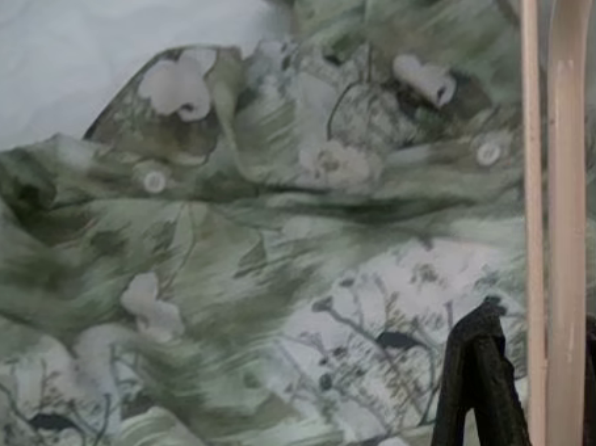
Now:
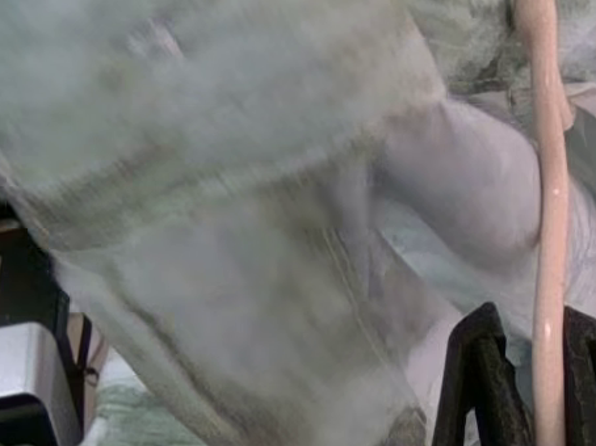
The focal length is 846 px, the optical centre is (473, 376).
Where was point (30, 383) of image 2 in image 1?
out of view
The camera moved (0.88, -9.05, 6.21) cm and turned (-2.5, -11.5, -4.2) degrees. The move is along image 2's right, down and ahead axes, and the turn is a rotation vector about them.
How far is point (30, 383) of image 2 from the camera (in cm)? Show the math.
Match in image 1: out of view, so can't triangulate
Depth ~ 49.0 cm
